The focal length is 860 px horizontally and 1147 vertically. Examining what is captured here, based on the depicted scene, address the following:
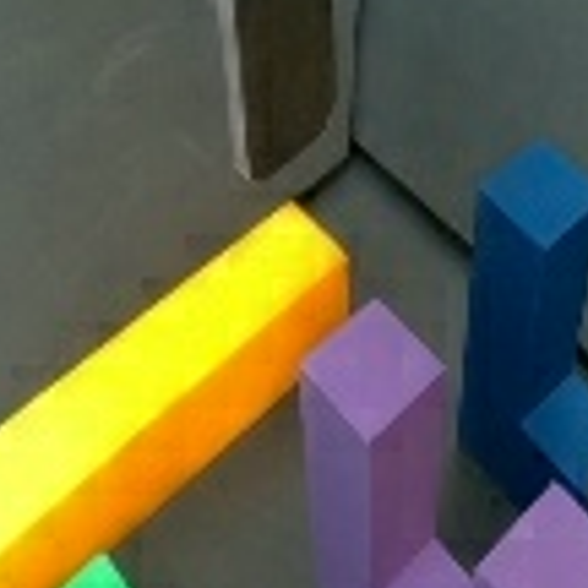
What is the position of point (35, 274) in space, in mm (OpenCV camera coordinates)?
(-106, -5, 372)

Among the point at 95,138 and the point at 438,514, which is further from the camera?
the point at 95,138

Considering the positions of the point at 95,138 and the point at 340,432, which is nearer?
the point at 340,432

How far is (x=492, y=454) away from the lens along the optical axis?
13.00 inches

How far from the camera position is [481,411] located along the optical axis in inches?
12.77

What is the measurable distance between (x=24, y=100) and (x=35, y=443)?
0.117 metres

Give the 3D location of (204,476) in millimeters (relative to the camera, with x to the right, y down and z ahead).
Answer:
(-36, 56, 350)

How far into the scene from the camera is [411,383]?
23.7cm

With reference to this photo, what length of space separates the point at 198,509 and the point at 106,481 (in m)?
0.041

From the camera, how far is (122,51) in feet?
1.298

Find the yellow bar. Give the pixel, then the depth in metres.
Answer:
(95, 438), 0.317 metres

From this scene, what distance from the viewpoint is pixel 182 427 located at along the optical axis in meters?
0.334

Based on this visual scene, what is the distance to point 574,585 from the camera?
19.8 cm

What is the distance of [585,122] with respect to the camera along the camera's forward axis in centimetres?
37.5

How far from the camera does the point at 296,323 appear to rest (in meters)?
0.357

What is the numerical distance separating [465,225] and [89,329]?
0.575ft

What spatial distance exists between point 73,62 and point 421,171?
0.163 m

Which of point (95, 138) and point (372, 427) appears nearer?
point (372, 427)
